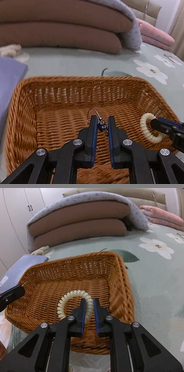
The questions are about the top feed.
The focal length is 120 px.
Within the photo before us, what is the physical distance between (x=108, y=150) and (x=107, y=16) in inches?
19.80

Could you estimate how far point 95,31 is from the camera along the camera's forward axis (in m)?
0.472

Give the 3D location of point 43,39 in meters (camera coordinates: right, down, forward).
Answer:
(-0.193, -0.200, 0.407)

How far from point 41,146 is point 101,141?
0.334ft

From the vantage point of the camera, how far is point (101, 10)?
1.388 feet

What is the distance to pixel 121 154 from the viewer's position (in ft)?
0.229

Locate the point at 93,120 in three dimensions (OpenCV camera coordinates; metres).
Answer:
(0.001, 0.026, 0.110)

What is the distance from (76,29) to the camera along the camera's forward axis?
0.436 metres

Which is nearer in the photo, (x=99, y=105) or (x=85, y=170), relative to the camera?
(x=85, y=170)

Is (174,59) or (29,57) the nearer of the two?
(29,57)

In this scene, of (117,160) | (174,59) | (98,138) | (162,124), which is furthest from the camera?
(174,59)

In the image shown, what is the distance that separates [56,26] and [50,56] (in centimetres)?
13.1

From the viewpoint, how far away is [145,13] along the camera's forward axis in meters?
1.414

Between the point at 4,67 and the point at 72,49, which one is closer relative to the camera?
the point at 4,67

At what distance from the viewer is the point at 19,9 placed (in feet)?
0.978

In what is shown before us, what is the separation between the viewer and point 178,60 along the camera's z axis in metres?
1.033

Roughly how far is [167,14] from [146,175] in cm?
256.3

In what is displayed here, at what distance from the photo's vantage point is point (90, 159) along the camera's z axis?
0.066 m

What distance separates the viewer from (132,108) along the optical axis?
0.889ft

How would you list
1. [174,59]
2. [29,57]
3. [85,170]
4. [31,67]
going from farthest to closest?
[174,59] > [29,57] > [31,67] > [85,170]

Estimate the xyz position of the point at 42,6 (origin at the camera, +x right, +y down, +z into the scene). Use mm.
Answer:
(-192, -308, 330)

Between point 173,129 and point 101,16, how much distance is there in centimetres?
48.8

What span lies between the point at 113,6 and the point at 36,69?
416 mm
